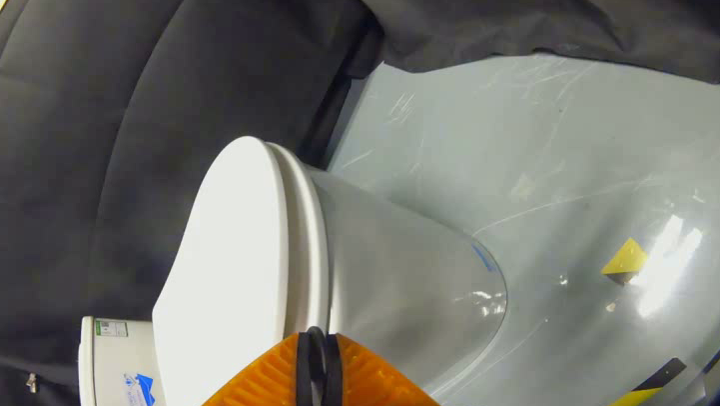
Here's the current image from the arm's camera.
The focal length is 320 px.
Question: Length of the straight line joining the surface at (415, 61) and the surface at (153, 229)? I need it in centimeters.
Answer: Estimated: 89.7 cm.

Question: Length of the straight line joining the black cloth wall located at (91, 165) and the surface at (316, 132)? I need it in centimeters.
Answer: Estimated: 66.1 cm.

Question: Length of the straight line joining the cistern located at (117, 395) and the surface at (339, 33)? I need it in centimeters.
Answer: Estimated: 111.6 cm.

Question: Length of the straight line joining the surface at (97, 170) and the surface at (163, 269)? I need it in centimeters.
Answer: Estimated: 42.8 cm.

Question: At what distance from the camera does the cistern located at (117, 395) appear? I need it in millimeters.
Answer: 304 mm from the camera.

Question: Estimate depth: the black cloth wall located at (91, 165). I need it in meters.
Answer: 0.581 m, roughly.

